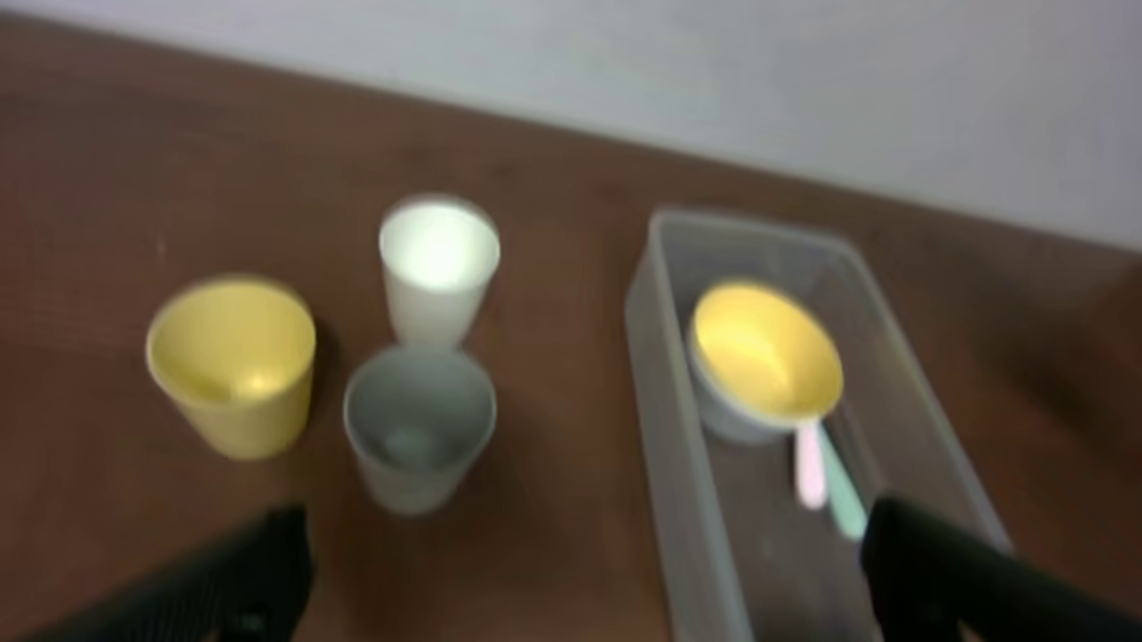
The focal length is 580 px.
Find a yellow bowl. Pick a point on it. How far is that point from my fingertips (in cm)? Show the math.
Where the fingertips would meet: pixel (569, 527), depth ~ 9.5 cm
Yellow bowl: pixel (232, 337), depth ~ 33.0 cm
Forward = object depth - fingertip depth = 33.0 - 9.5 = 23.5 cm
Right of the fingertips ~ -19.5 cm
Down from the fingertips ~ -2.5 cm
Straight-line distance = sqrt(forward**2 + right**2 + down**2) = sqrt(23.5**2 + (-19.5)**2 + (-2.5)**2) = 30.6 cm
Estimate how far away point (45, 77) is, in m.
0.47
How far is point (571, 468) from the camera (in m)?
0.39
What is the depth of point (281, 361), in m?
0.34
